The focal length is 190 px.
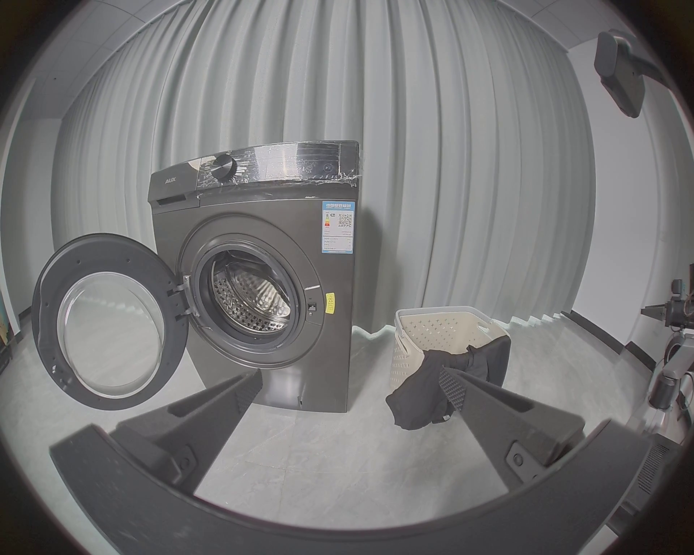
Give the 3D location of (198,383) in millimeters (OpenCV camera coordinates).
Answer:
(-684, 492, 649)

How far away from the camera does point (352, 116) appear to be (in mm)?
737

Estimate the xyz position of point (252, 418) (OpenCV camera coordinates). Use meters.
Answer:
(-0.362, 0.541, 0.562)

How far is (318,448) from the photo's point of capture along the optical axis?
0.486m

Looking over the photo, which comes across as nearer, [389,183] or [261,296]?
[261,296]

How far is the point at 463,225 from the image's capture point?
3.008ft

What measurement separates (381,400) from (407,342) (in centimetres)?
33.8

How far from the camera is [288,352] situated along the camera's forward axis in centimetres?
51.7

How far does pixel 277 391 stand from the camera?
0.571m

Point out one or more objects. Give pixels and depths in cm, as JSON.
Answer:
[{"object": "grey washing machine", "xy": [290, 239], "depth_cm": 41.1}, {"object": "metal drum", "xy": [248, 297], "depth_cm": 66.5}, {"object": "cream laundry basket", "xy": [433, 325], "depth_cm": 73.4}]

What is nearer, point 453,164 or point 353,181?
point 353,181

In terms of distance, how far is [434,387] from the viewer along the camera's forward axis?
1.498 ft

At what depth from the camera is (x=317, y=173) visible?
1.148 feet

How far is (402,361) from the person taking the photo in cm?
60.6

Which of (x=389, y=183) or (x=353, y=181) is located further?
(x=389, y=183)

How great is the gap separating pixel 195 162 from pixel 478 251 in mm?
1325

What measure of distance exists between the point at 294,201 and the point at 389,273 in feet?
2.495

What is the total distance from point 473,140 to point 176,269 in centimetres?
147.0
